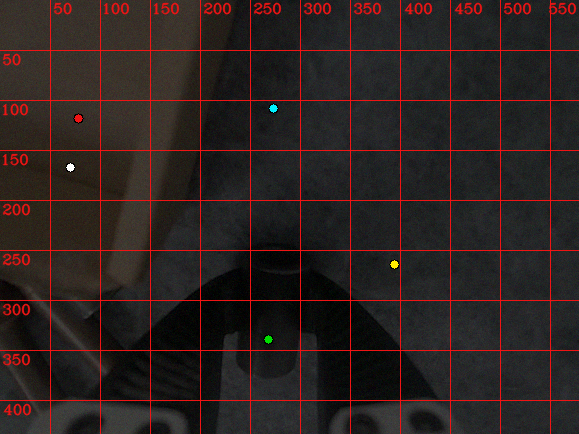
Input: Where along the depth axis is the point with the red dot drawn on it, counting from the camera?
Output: 0.105m.
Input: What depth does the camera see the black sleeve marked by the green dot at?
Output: 0.109m or so.
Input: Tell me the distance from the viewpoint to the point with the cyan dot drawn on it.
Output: Close to 0.106m.
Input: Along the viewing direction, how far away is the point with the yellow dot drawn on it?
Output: It's roughly 0.120m from the lens.
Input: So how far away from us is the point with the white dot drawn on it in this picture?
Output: I'd say 0.109m.
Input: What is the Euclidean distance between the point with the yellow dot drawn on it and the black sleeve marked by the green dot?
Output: Close to 0.042m.
